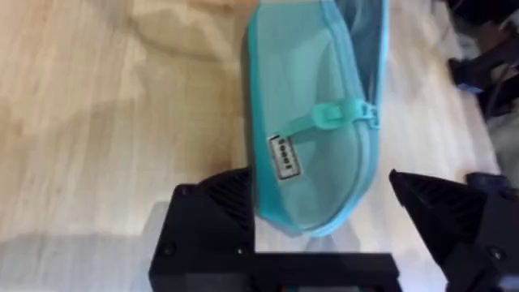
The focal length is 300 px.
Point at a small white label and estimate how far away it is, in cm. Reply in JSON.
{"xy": [284, 153], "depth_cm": 21.4}
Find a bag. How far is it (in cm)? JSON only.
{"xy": [318, 40], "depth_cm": 20.7}
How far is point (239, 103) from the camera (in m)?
0.262
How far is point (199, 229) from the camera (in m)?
0.126
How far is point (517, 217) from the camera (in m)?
0.149
